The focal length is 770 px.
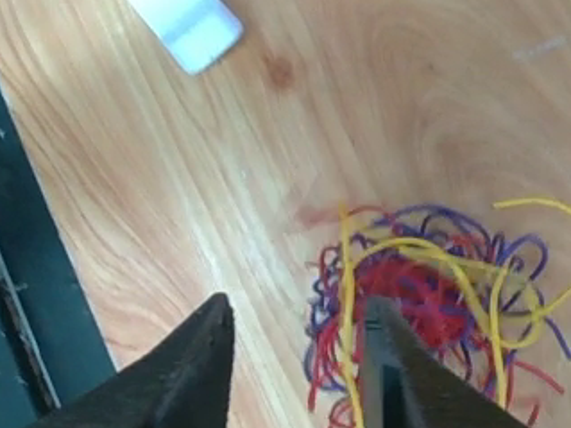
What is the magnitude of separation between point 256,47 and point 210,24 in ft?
0.092

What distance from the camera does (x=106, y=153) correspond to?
0.335 metres

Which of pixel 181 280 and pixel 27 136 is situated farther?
pixel 27 136

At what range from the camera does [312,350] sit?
306mm

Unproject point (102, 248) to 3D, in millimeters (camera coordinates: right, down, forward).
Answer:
(-77, 14, 330)

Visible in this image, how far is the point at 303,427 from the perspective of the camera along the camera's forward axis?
0.303m

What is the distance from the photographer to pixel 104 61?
0.340 m

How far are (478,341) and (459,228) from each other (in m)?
0.044

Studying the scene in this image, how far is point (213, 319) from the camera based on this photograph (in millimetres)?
129

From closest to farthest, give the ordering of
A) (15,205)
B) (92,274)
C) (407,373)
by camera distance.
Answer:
(407,373), (92,274), (15,205)

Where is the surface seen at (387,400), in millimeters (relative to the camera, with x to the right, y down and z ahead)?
(13, 23, 93)

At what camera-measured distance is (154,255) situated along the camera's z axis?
325 millimetres

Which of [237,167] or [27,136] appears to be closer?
[237,167]

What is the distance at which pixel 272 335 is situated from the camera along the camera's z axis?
31.0cm

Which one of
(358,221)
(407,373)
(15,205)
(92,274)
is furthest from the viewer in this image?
(15,205)

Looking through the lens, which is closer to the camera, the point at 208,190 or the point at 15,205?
the point at 208,190

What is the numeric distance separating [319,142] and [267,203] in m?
0.033

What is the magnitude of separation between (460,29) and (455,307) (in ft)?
0.365

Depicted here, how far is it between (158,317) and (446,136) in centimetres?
13.9

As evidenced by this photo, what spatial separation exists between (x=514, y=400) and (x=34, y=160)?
22.4 cm

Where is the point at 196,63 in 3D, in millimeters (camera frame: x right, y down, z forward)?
(-35, -59, 306)

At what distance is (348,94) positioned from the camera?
12.38 inches

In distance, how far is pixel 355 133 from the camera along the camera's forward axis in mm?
312
